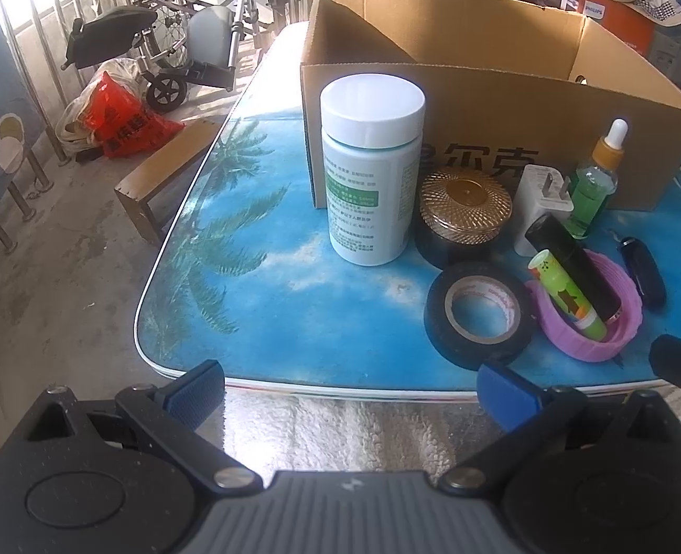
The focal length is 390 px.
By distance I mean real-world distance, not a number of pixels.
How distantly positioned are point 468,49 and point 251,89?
0.252 m

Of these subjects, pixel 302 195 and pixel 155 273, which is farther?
pixel 302 195

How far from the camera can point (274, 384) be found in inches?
8.08

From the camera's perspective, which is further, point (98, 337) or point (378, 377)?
point (98, 337)

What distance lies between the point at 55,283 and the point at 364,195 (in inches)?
41.30

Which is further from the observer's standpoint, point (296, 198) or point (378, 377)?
point (296, 198)

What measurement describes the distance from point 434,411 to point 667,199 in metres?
0.334

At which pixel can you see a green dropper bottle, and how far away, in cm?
[595, 182], 22.0 cm

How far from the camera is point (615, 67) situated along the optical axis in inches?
11.31

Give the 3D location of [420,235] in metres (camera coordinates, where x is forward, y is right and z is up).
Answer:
(0.241, 0.050, 0.026)

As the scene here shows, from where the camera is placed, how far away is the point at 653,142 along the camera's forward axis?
8.46 inches

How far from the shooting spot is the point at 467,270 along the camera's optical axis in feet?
0.750

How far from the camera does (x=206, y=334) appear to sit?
226 millimetres

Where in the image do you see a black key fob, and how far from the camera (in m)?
(642,267), 0.226 m

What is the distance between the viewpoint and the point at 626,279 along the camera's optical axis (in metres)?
0.206

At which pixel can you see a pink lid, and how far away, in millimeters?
[624, 328], 192 millimeters

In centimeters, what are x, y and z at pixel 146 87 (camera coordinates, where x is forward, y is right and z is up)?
(124.8, -75.7, 72.8)

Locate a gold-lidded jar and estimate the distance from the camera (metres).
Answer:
[463, 210], 0.217 metres

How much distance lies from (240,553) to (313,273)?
21.1 cm

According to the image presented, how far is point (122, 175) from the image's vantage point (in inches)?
44.02

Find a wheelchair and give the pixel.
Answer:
(178, 35)

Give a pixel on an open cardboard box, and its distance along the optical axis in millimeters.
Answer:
(500,125), 219 millimeters

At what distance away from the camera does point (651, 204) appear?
0.887ft
